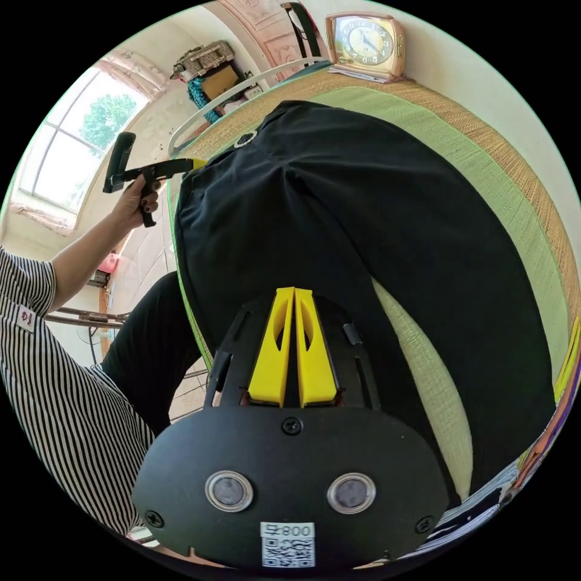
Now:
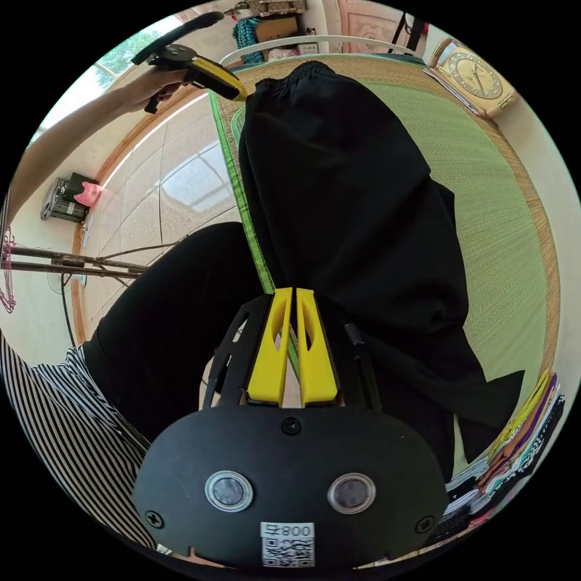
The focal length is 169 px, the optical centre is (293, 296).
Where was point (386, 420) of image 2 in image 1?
on the gripper
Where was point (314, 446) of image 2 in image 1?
on the gripper
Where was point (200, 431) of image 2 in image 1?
on the gripper
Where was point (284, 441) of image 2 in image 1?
on the gripper
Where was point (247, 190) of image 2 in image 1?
moved
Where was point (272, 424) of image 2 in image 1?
on the gripper
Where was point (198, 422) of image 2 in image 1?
on the gripper
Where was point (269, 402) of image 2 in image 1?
on the gripper
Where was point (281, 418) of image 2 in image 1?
on the gripper
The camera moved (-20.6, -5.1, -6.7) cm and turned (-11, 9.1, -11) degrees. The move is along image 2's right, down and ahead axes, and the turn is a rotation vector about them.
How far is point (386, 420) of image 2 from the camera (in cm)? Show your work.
Same point in image 1: it moves with the camera, so can't triangulate
Depth ≈ 4.3 cm
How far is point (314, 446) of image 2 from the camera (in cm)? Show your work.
Same point in image 1: it moves with the camera, so can't triangulate
Depth ≈ 3.9 cm
